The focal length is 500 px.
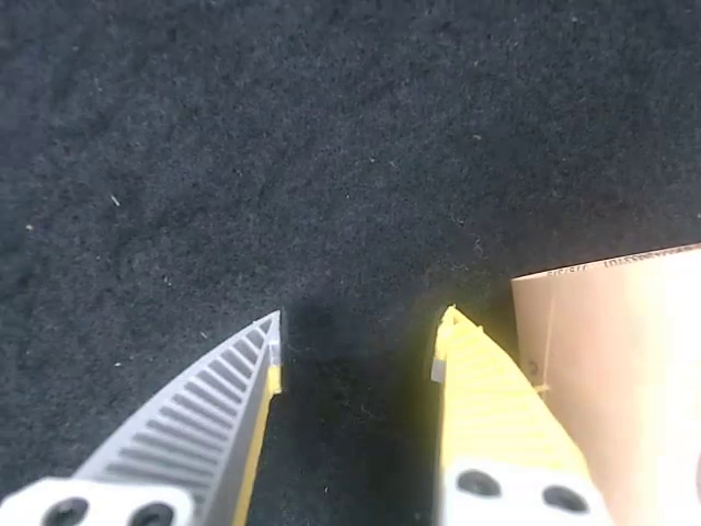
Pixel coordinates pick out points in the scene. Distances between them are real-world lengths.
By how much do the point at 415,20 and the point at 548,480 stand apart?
0.112 metres

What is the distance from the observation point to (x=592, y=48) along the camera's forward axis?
139 millimetres

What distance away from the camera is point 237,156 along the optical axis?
129mm

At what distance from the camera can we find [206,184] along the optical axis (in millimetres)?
129

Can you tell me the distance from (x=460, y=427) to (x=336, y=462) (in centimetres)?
6.6

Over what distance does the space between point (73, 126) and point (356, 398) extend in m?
0.102

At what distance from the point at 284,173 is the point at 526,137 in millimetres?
68

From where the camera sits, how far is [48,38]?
0.395 ft

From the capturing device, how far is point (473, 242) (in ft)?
0.459

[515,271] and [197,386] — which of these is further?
[515,271]

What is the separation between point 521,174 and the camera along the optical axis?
0.140 m

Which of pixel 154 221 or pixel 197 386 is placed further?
pixel 154 221

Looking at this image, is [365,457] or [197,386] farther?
[365,457]

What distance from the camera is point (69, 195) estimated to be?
125 mm

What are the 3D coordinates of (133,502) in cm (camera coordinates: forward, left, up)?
(7.0, 2.9, -3.4)

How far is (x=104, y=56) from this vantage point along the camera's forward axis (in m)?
0.123

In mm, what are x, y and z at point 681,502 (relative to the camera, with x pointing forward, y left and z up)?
(90, -63, -45)
